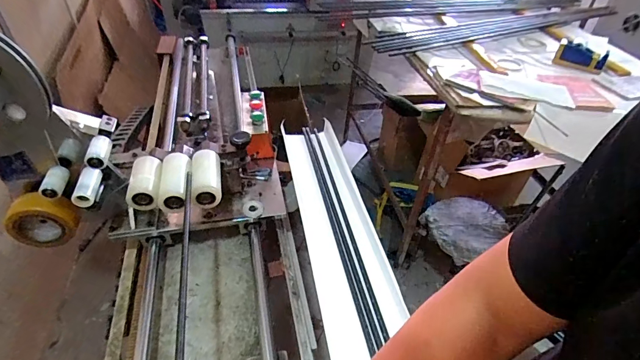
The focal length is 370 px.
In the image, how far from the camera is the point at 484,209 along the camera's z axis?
54.17 inches

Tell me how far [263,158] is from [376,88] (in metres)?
1.177

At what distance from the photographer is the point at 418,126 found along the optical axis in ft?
6.018

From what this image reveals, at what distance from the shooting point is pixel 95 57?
80.12 inches

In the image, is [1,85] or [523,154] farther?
[523,154]

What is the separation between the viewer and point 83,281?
150.0cm

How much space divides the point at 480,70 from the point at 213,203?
0.859m

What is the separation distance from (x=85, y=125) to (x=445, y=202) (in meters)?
1.182

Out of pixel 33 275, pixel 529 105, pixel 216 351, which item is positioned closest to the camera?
pixel 216 351

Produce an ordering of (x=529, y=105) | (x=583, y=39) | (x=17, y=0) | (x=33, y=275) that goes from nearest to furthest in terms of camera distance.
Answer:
(x=529, y=105)
(x=583, y=39)
(x=33, y=275)
(x=17, y=0)

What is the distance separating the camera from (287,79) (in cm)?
287.4

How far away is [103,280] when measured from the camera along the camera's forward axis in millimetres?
1567

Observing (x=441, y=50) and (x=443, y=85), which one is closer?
(x=443, y=85)

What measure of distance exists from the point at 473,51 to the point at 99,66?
194.8 cm

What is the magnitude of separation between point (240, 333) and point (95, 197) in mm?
388

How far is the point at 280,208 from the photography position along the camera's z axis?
0.894 metres

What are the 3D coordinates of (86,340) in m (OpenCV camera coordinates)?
(-0.917, 0.632, 1.439)

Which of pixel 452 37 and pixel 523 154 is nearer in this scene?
pixel 452 37

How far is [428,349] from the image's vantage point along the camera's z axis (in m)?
0.331

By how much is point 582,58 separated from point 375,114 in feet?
4.128

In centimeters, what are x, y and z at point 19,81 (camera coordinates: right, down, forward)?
(-45.2, -14.8, 55.0)

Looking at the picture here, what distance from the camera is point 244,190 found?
0.913 metres

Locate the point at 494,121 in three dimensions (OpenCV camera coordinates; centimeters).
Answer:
(48.0, -16.2, 100.9)
